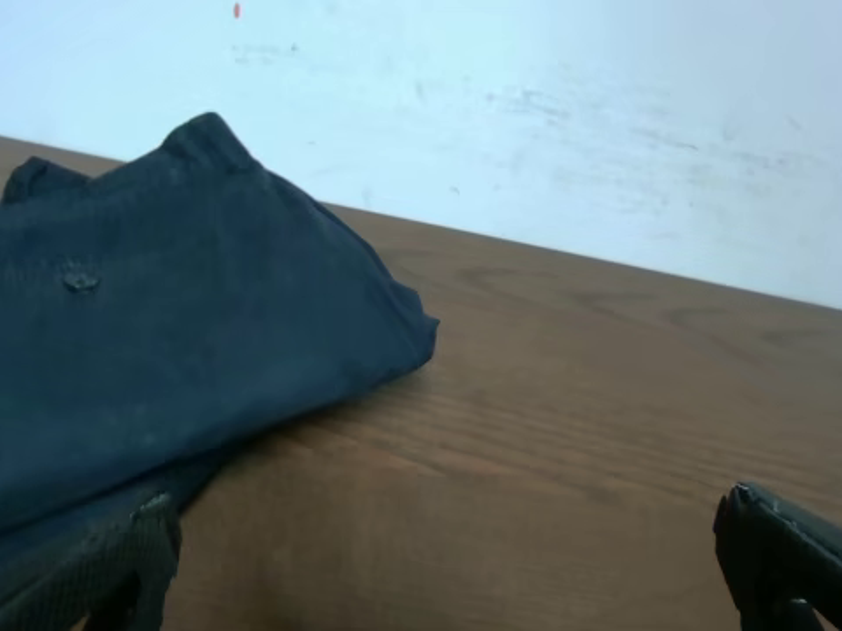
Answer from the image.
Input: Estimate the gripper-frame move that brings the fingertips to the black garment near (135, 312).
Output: 6.1 in to the left; 2.0 in down; 7.2 in forward
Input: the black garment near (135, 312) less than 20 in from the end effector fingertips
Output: yes
